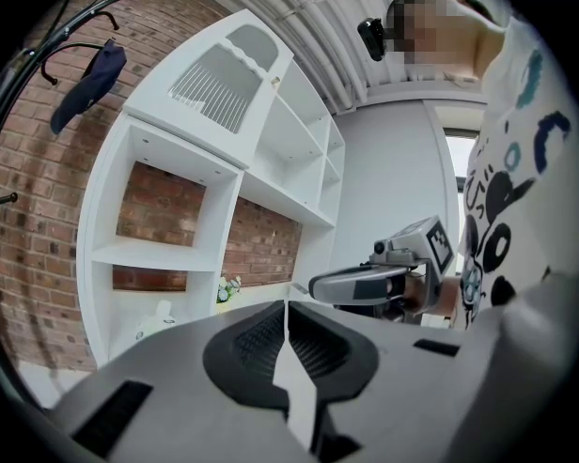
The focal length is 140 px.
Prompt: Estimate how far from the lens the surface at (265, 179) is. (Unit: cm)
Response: 39.7 cm

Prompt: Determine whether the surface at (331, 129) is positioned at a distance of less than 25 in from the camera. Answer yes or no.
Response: No

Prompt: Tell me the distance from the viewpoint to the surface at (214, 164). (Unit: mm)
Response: 289 mm

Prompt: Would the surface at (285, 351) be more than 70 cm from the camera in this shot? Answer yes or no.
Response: No

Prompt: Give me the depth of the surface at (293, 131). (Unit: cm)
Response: 55.0 cm

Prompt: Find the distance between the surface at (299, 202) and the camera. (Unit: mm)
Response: 547 mm

